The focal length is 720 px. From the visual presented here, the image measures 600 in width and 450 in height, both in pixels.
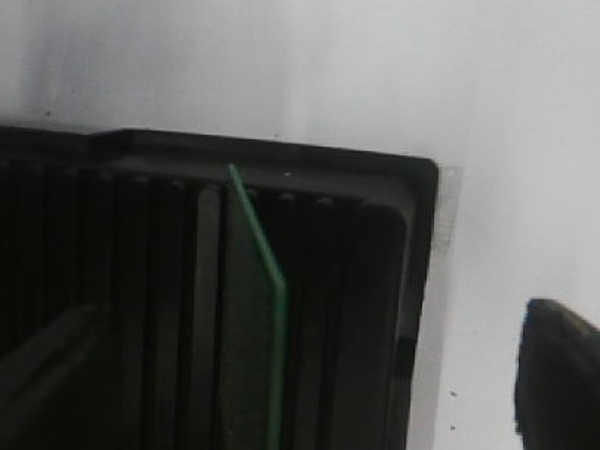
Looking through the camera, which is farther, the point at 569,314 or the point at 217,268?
the point at 217,268

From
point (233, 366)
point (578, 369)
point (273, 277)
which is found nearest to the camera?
point (578, 369)

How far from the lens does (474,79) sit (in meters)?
0.20

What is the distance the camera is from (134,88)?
0.22m

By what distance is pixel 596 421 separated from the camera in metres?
0.09

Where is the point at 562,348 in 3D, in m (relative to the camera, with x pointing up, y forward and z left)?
(-0.016, 0.097, -0.034)

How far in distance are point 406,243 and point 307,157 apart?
0.161 feet

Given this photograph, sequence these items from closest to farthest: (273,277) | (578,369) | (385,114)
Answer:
(578,369) → (273,277) → (385,114)

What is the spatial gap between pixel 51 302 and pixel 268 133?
0.251 feet

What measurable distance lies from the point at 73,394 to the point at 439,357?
13.7 cm

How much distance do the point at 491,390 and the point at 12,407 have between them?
0.515ft

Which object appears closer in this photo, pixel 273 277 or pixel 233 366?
pixel 273 277

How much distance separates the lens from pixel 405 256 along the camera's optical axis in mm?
177

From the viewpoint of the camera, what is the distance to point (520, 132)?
0.20 metres

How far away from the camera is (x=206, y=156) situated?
8.49 inches

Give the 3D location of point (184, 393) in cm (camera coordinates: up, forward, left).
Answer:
(-4.5, 19.9, 3.1)

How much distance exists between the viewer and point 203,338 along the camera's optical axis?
0.638 ft

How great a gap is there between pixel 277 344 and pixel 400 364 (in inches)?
3.02

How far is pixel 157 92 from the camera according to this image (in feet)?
0.72

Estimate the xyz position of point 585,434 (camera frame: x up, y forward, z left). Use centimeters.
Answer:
(-2.5, 9.0, -3.5)

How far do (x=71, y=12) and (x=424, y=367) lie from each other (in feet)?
0.49

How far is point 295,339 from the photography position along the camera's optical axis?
190 mm

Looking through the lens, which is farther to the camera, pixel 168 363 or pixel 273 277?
pixel 168 363
